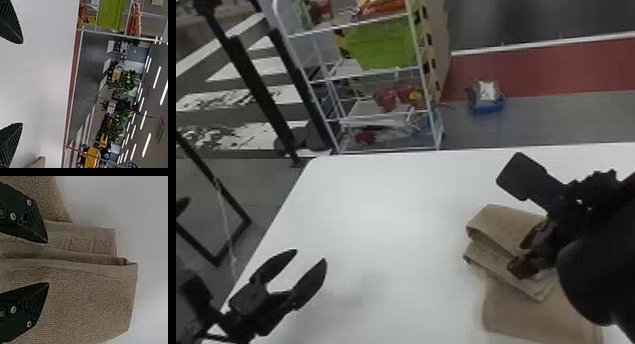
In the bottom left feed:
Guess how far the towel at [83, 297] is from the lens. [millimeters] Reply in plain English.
The towel at [83, 297] has a depth from the camera of 234 millimeters.
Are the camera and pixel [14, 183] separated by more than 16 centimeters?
Yep
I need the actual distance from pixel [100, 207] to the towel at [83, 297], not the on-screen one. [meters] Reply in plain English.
As the crow flies, pixel [100, 207] to the towel at [83, 297] is 0.126 meters.
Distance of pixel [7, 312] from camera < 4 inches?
Nope
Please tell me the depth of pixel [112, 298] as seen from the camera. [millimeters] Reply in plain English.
The range from the camera to pixel [112, 298] is 244 millimeters.
